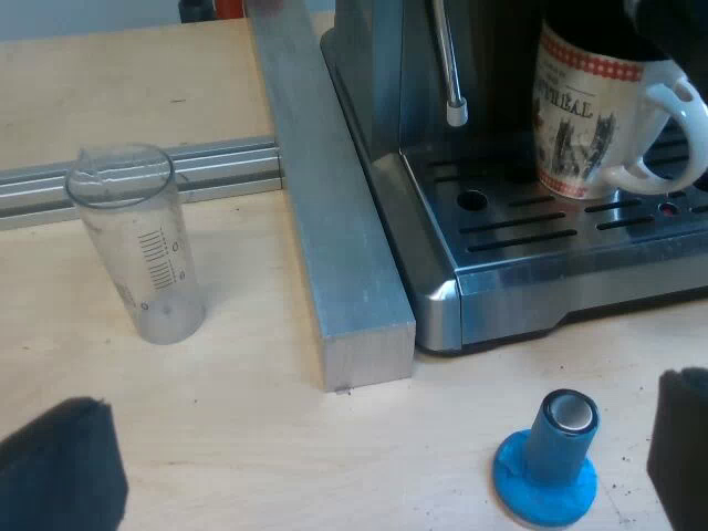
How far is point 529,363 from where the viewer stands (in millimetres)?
396

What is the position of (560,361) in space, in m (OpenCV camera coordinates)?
(0.116, 0.047, 0.398)

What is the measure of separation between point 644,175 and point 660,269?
0.055 m

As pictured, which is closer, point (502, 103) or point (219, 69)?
point (502, 103)

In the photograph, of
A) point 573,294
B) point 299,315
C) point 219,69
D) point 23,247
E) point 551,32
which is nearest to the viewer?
point 551,32

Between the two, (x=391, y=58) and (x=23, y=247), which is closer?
(x=391, y=58)

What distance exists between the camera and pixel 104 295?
42.9 centimetres

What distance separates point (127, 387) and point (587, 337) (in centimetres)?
27.3

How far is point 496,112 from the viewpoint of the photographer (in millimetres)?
444

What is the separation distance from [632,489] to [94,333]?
31.5cm

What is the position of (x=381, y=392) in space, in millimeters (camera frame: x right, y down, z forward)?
(10, 63, 381)

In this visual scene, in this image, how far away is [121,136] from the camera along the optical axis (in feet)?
1.780

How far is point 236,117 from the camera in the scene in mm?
562

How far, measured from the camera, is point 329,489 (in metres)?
0.341

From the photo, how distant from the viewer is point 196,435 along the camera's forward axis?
363 mm

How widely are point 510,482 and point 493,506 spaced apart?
1.6cm

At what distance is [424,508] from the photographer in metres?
0.335
